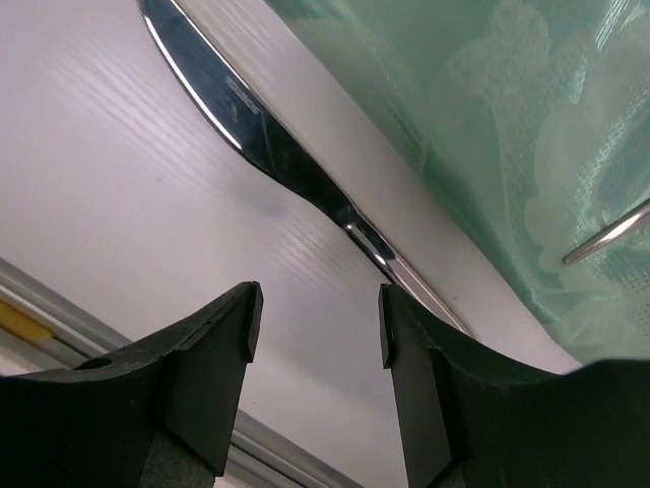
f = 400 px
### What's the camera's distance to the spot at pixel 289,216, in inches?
~7.0 in

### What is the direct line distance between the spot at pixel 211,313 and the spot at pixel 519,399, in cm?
~8.6 cm

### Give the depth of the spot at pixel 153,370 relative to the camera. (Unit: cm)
~7.1 cm

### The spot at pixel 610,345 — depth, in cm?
~18.6 cm

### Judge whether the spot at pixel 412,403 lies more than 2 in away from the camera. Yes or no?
yes

